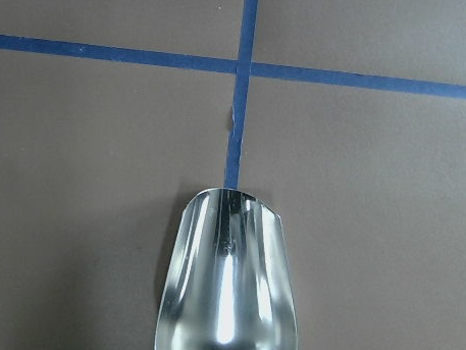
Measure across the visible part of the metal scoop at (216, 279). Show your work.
Actual span ≈ 8.7 cm
Edges: (166, 279), (289, 279)
Span in pixels = 289 − 166 = 123 px
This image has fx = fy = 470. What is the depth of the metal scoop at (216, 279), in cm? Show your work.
Depth = focal length × actual span ÷ span in pixels = 470 × 8.7 ÷ 123 = 33.2 cm
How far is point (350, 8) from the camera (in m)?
0.35
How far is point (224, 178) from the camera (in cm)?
34.9
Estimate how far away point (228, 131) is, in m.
0.35
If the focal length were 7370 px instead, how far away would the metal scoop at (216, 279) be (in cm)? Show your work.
Depth = focal length × actual span ÷ span in pixels = 7370 × 8.7 ÷ 123 = 521.3 cm
